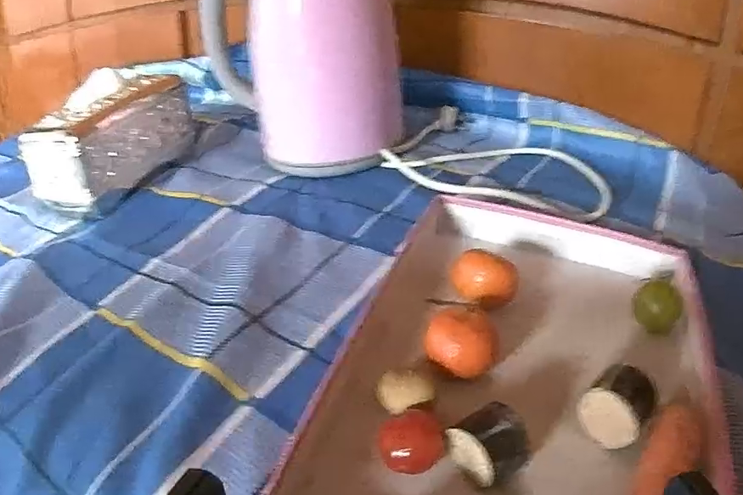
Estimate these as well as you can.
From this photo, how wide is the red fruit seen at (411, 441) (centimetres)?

Approximately 2.9 centimetres.

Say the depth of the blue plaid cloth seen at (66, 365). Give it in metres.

Approximately 0.269 metres.

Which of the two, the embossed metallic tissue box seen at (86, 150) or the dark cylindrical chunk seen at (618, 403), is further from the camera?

The embossed metallic tissue box.

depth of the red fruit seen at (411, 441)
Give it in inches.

Approximately 8.7 inches.

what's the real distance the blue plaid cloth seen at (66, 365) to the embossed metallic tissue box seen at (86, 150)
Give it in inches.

Approximately 9.3 inches.

